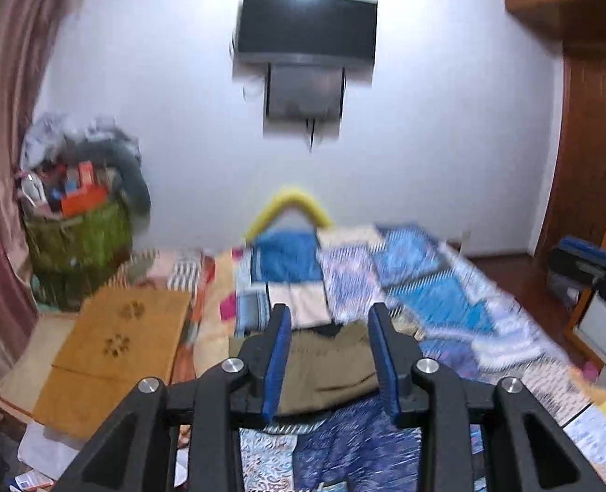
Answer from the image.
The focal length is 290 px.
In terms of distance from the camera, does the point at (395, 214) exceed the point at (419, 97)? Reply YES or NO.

YES.

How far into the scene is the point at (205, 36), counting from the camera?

3.9 feet.

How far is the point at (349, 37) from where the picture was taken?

3.9 feet.

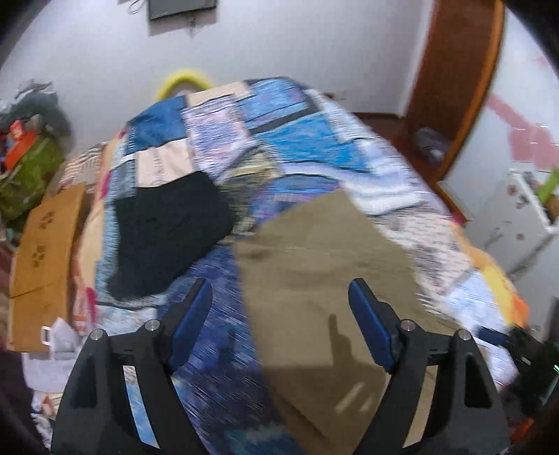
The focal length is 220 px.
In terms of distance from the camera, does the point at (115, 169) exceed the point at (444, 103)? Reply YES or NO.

NO.

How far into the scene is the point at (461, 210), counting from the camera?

3.6 feet.

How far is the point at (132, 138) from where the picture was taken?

1.6 feet.

